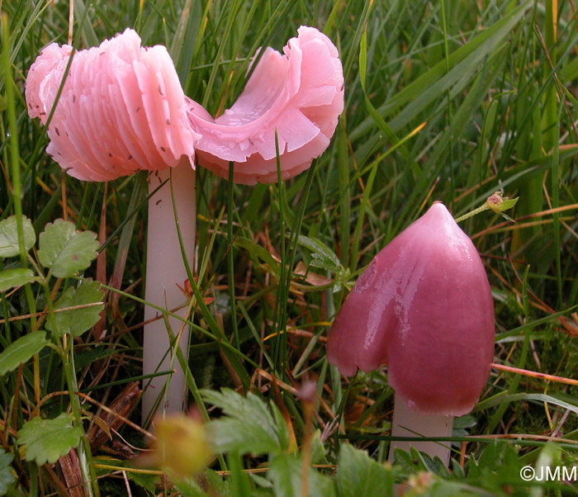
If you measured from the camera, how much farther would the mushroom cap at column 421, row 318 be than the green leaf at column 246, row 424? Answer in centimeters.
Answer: 3.2 cm
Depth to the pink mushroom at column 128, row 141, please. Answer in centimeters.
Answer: 16.5 cm
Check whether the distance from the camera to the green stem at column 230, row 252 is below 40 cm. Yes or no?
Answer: Yes
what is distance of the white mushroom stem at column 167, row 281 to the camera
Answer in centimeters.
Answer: 19.3 cm
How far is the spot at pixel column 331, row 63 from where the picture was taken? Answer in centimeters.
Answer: 17.0 cm
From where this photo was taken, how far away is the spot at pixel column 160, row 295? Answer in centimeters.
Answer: 19.3 cm
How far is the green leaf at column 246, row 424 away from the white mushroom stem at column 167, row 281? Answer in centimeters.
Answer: 6.8 cm
